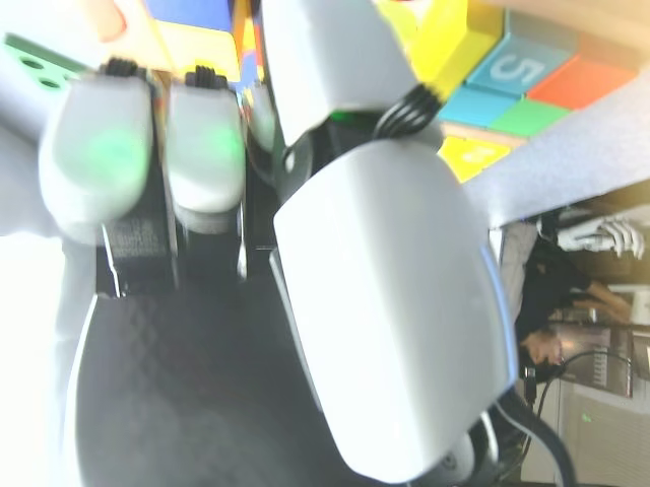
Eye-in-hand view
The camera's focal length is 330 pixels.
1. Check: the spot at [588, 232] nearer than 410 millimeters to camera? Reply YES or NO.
NO
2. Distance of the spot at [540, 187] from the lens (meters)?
0.36
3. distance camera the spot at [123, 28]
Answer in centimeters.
13
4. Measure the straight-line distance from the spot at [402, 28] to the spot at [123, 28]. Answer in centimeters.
13
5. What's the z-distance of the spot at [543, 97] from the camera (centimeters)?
15
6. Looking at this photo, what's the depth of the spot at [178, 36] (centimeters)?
13
